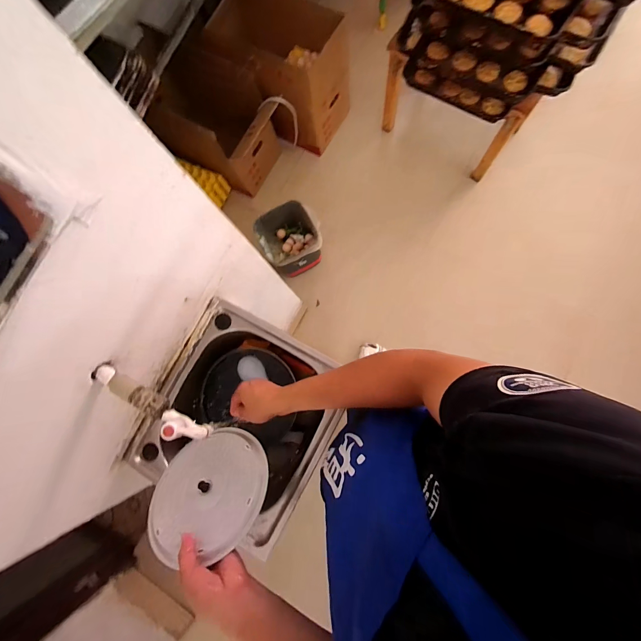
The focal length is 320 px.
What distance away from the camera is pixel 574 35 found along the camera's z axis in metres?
0.828

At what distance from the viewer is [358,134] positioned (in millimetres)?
1575

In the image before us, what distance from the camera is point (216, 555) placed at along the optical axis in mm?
471

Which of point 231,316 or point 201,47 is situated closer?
point 231,316

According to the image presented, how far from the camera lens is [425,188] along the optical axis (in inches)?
67.15

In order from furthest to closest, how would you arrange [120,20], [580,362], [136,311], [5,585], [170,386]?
1. [120,20]
2. [580,362]
3. [5,585]
4. [170,386]
5. [136,311]

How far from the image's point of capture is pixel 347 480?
43.2 cm

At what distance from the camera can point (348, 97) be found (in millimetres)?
1473

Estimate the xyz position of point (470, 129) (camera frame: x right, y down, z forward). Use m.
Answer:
(0.734, -0.936, 1.551)

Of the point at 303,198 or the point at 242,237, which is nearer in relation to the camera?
the point at 242,237

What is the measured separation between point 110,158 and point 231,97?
156.8 cm

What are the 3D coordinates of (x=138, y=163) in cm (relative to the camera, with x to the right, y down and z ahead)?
(-23.4, -20.3, 40.7)

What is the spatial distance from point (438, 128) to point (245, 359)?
60.68 inches

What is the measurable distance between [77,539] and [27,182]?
1.467 meters

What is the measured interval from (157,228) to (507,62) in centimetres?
115.2

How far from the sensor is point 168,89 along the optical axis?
139.3cm

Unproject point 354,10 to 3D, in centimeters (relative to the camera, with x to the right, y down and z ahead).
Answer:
(18.5, -167.7, 171.1)

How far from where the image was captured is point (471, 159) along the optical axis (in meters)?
1.607

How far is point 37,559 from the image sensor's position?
1.073 metres

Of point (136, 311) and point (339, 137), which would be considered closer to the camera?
point (136, 311)

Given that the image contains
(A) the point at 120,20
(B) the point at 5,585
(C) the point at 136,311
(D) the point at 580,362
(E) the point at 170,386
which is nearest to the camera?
(C) the point at 136,311

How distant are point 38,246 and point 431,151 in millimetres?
1751

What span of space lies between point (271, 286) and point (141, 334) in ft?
1.576
